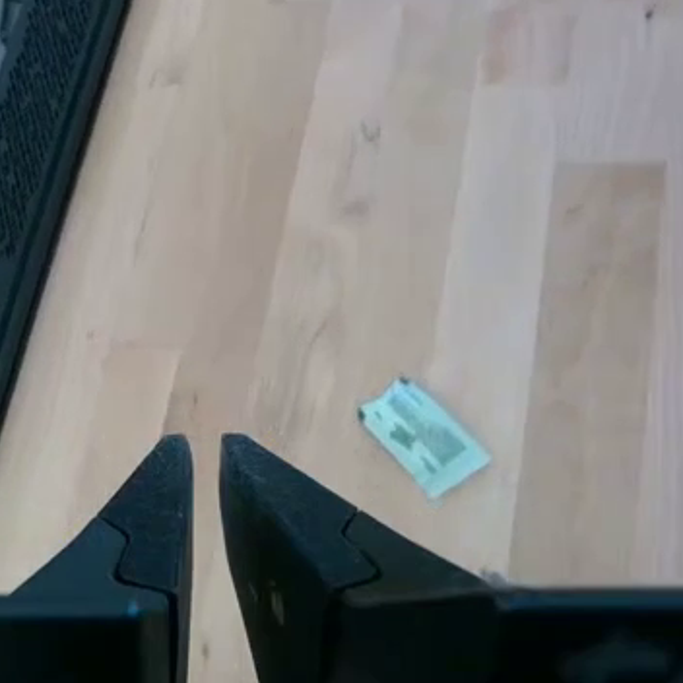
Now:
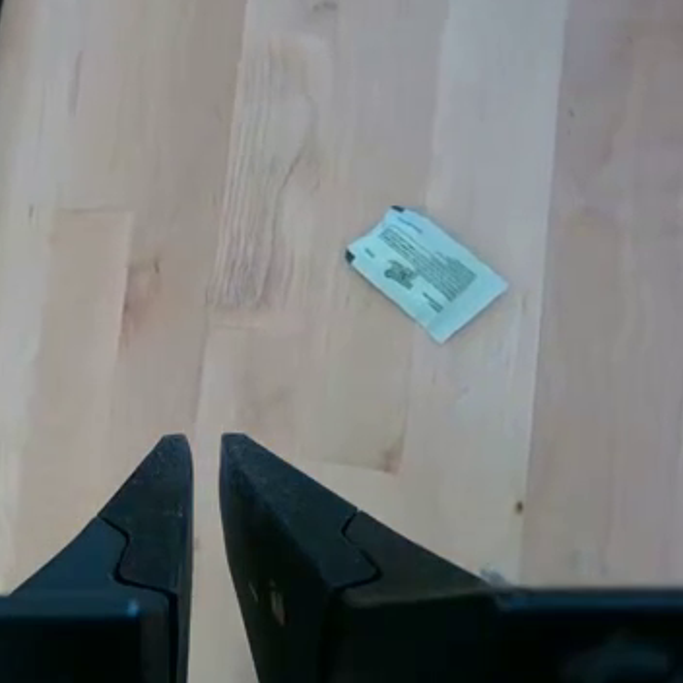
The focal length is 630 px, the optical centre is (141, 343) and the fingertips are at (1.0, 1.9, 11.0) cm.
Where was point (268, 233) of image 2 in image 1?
[294, 385]
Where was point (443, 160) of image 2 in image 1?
[443, 346]
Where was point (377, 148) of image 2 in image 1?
[390, 328]
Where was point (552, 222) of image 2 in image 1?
[529, 412]
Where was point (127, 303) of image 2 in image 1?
[166, 427]
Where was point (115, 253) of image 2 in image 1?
[161, 383]
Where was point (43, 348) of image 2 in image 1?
[87, 455]
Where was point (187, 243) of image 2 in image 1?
[224, 383]
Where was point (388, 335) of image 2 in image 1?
[390, 486]
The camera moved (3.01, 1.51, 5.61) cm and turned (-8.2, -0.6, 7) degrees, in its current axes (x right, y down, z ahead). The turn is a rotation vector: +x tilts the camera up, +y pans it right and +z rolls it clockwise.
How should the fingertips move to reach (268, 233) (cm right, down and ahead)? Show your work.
In image 1: (294, 385)
Lens distortion: small
Without the rotation = (294, 385) rotated by (8.2, 0.6, -7) degrees = (300, 275)
Shift in y = 275 - 233 = 42 px
Pixels from centre = 275 - 343 = -68 px
Depth = (focal length * move down - pixels from centre * move ahead) / shift = (630 * 1.51 - (-68) * 5.61) / 42 = (951.3 - (-381.48)) / 42 = 1332.78 / 42 = 31.7 cm
Right of the camera = (x - centre x) * depth / focal length = (268 - 141) * 31.7 / 630 = 6.4 cm
Down from the camera = (y - centre y) * depth / focal length = (233 - 343) * 31.7 / 630 = -5.5 cm
Offset = (right, down, depth) - fingertips = (6.4, -5.5, 31.7) - (1.0, 1.9, 11.0) = (5.4, -7.4, 20.7) cm
Between the fingers? no
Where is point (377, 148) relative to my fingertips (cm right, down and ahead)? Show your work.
In image 1: (390, 328)
Lens distortion: small
Without the rotation = (390, 328) rotated by (8.2, 0.6, -7) degrees = (393, 205)
Shift in y = 205 - 148 = 57 px
Pixels from centre = 205 - 343 = -138 px
Depth = (focal length * move down - pixels from centre * move ahead) / shift = (630 * 1.51 - (-138) * 5.61) / 57 = (951.3 - (-774.18)) / 57 = 1725.48 / 57 = 30.3 cm
Right of the camera = (x - centre x) * depth / focal length = (377 - 141) * 30.3 / 630 = 11.4 cm
Down from the camera = (y - centre y) * depth / focal length = (148 - 343) * 30.3 / 630 = -9.4 cm
Offset = (right, down, depth) - fingertips = (11.4, -9.4, 30.3) - (1.0, 1.9, 11.0) = (10.4, -11.3, 19.3) cm
Between the fingers? no
